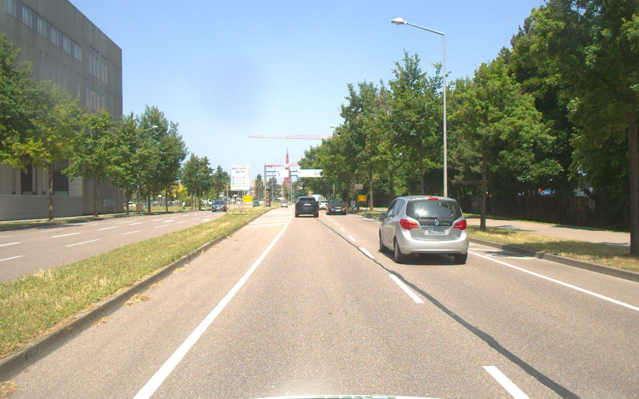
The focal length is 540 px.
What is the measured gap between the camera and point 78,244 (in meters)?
18.6

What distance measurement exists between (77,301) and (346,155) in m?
50.0

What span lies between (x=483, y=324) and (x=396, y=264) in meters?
5.80

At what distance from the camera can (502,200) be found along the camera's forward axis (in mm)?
48896

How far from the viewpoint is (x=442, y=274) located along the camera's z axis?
1123cm

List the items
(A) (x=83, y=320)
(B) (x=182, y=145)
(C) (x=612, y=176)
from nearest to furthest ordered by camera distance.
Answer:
(A) (x=83, y=320)
(C) (x=612, y=176)
(B) (x=182, y=145)

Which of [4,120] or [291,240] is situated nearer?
[291,240]

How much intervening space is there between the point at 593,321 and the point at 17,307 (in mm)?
7048

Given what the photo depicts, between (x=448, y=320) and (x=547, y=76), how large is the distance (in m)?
7.88

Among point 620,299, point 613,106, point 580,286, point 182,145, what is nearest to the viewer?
point 620,299

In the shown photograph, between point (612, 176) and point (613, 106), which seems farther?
point (612, 176)

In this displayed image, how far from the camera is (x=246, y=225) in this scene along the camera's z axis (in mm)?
28909

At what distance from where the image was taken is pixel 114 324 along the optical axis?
21.4ft

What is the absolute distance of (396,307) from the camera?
760cm

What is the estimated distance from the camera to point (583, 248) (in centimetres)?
1376

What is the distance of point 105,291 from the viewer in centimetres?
754

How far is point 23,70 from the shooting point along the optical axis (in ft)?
106

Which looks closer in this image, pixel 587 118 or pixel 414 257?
pixel 414 257

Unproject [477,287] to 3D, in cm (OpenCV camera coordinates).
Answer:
(266, 152, 936)

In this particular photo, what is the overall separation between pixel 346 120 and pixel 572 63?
4020cm

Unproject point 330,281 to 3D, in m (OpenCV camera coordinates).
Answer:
(0.10, 1.50, 9.89)

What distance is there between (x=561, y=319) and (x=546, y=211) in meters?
38.4

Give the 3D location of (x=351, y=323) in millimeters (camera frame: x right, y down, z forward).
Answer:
(338, 1519, 6743)
